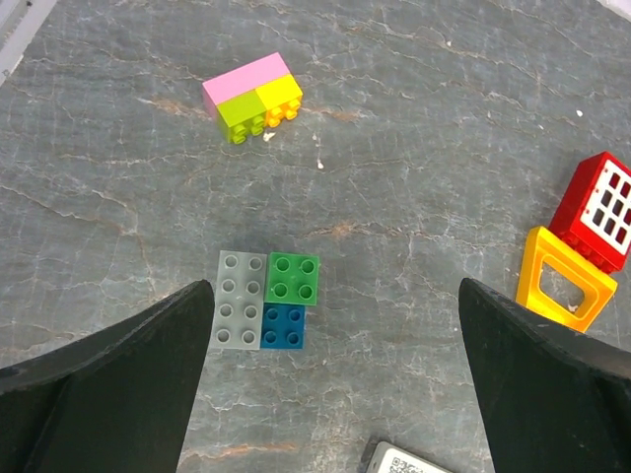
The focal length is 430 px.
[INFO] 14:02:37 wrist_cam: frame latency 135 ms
- Compute the norm of the vector from point (x=151, y=375) to the pink-yellow-green block at (x=252, y=96). Answer in cm. Number only.
= 25.5
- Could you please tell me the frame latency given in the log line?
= The logged frame latency is 135 ms.
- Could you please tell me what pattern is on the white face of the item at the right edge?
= It has a grid of square openings.
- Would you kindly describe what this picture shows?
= Two dark gripper fingers reach over a grey, marbled surface with colourful toy building bricks, a yellow frame-like piece and a red piece with a white grid on it.
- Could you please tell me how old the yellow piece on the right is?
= I'm sorry, but I can't tell its age from a photo.
